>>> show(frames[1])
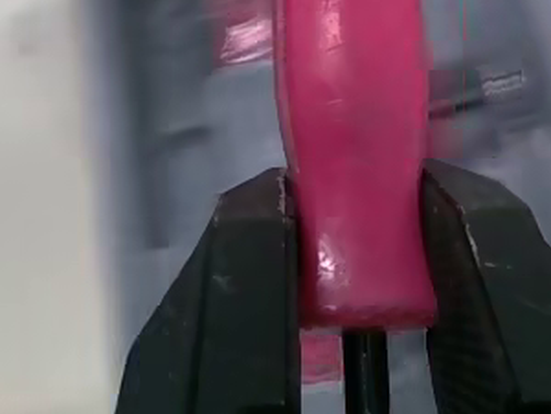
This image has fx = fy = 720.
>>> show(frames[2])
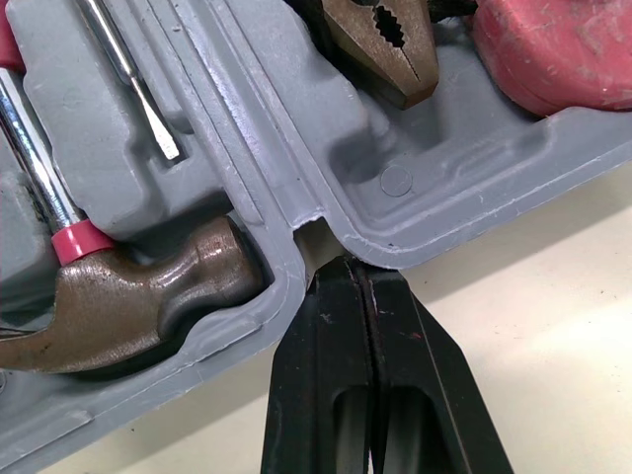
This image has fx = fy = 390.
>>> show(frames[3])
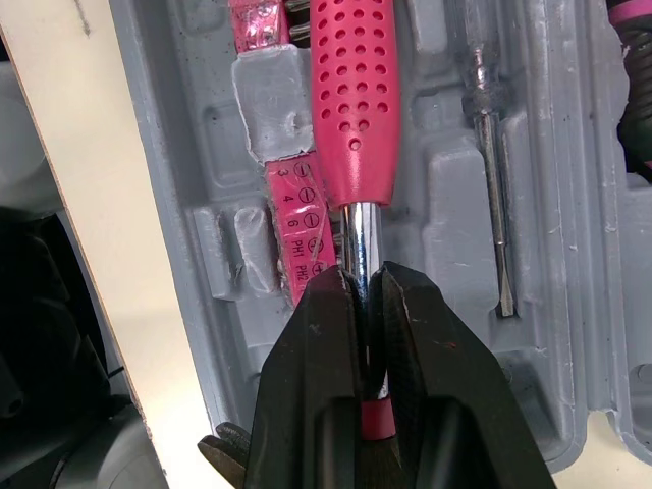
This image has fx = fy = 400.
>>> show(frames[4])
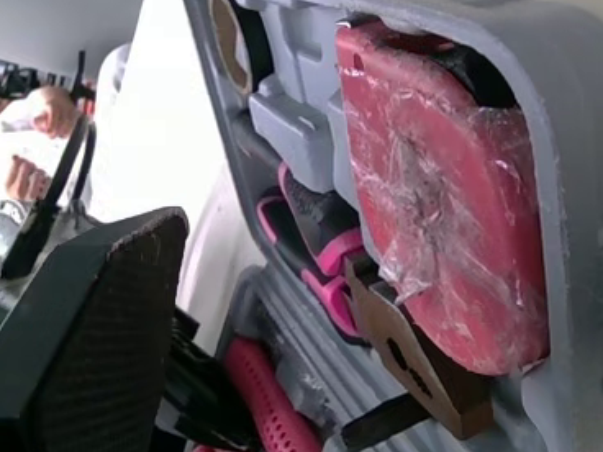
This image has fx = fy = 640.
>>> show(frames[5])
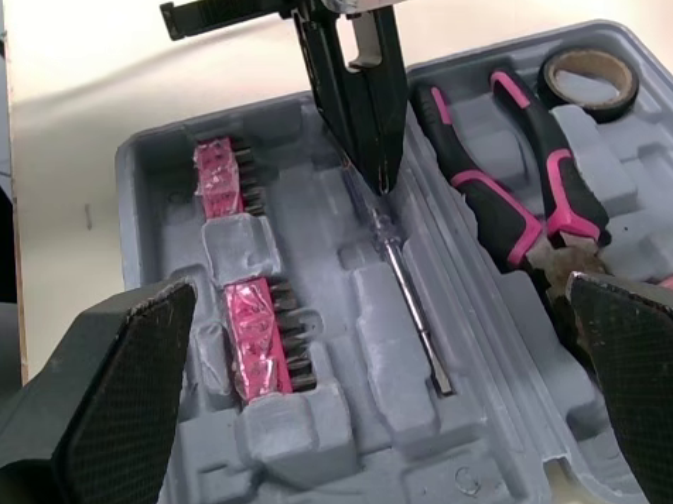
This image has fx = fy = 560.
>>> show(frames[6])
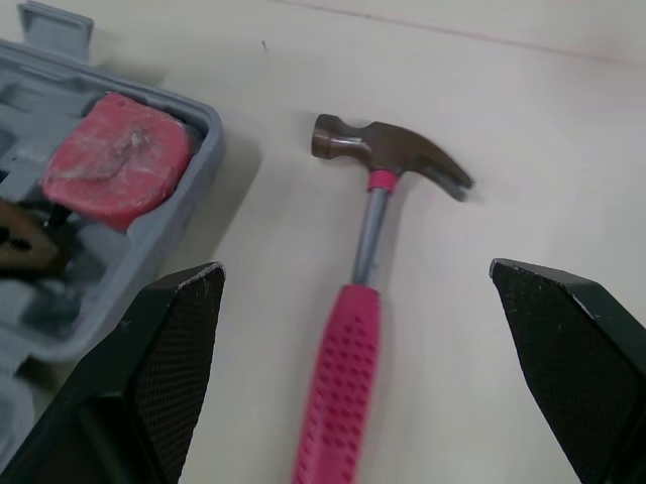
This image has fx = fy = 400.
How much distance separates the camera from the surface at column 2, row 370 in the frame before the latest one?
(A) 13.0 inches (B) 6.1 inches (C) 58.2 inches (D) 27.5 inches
(A)
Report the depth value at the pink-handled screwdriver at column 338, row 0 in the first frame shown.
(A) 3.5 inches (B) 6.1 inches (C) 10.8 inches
(A)
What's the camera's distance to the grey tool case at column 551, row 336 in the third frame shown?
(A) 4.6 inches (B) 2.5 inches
(A)
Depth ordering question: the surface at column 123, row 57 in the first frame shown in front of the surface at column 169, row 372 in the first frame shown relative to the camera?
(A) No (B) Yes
(A)
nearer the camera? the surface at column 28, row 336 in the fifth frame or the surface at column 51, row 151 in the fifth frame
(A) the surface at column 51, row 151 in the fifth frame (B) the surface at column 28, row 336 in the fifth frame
(B)
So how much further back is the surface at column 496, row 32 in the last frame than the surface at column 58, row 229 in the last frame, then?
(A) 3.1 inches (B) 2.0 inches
(B)
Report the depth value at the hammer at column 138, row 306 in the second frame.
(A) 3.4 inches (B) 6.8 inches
(A)
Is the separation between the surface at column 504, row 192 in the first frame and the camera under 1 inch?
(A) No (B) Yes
(A)
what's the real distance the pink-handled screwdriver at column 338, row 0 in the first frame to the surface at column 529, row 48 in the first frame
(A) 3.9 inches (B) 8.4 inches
(A)
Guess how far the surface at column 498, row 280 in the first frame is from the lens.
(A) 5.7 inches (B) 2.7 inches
(B)
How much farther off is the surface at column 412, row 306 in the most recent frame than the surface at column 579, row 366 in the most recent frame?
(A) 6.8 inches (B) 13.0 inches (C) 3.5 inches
(C)
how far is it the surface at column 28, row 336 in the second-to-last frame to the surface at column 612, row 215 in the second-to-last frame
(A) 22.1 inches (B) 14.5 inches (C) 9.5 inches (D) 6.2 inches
(C)
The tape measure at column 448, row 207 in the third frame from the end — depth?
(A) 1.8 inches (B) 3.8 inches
(B)
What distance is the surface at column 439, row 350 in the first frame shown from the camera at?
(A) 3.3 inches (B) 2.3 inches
(A)
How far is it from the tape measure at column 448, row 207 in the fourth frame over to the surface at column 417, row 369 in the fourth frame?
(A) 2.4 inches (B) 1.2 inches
(A)
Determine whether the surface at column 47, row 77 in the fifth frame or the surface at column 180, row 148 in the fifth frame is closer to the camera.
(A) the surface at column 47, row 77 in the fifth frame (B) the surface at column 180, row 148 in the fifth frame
(B)
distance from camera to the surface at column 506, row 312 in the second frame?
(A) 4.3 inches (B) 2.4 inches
(A)
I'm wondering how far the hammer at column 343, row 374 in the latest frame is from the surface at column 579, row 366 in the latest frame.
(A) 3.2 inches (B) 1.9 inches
(A)
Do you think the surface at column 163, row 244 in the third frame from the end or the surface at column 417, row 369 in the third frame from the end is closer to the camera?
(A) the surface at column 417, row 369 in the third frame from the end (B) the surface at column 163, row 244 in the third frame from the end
(B)
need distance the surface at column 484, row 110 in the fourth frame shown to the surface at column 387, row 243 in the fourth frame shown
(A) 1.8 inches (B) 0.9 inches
(A)
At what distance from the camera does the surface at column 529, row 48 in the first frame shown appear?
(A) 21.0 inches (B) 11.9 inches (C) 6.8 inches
(C)
